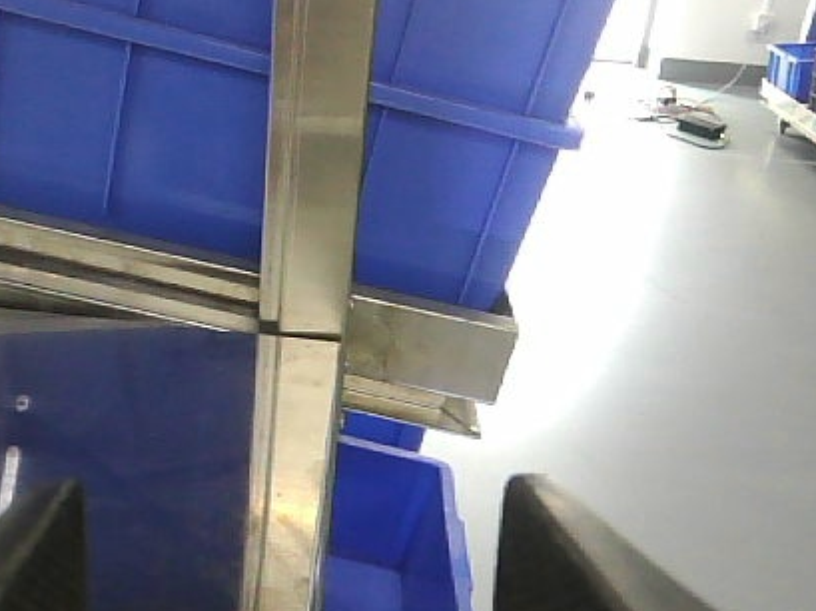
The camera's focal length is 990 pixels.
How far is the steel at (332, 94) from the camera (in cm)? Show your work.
Physical span ≈ 6.1 cm
Edges: (272, 91), (366, 97)
Span in the image = sqrt((366 - 272)^2 + (97 - 91)^2) = 94 px
Distance = focal length * physical span / span in the image = 990 * 6.1 / 94 = 64.2 cm
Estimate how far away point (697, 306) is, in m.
2.900
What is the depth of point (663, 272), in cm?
310.3
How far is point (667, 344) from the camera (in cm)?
269.0
